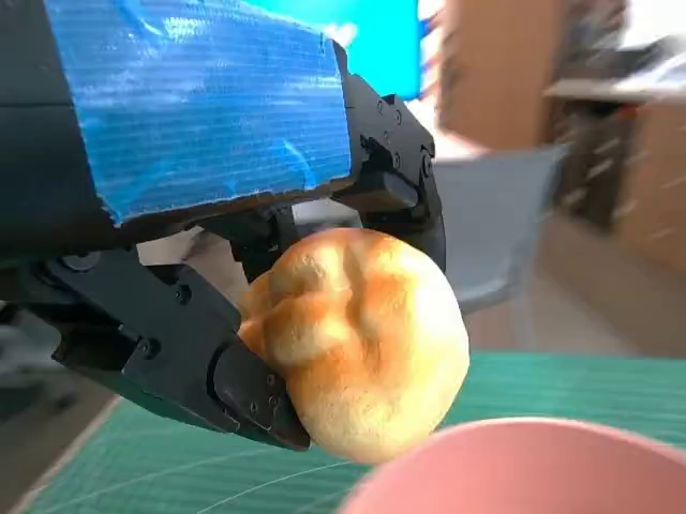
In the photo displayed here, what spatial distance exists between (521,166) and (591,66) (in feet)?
7.084

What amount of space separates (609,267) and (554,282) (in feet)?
1.129

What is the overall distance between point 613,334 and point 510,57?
6.528ft

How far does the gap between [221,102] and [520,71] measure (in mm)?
3075

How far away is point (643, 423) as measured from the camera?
1.042ft

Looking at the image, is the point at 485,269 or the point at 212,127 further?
the point at 485,269

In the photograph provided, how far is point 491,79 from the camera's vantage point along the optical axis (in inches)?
108.42

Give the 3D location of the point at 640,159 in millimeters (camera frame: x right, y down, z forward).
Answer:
(1366, -461, 1901)

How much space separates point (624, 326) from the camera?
57.76 inches

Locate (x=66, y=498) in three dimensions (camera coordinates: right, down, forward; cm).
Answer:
(-17.8, 15.5, 27.0)

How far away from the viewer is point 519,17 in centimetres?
257.2

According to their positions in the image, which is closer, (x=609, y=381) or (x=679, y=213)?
(x=609, y=381)

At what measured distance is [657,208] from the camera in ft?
6.010

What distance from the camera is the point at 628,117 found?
6.503 ft

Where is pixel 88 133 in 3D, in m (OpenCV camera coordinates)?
(-0.032, -0.016, 0.053)

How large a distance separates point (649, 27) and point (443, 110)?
1.209m

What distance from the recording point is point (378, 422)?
101 millimetres

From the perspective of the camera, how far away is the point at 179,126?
61 millimetres

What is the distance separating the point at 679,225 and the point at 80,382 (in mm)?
2410

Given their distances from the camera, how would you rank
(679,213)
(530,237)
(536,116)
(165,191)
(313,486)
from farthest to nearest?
1. (536,116)
2. (679,213)
3. (530,237)
4. (313,486)
5. (165,191)

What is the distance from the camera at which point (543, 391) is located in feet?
1.160

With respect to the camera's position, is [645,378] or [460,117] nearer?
[645,378]

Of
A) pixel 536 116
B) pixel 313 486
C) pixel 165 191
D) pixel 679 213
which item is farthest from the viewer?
pixel 536 116
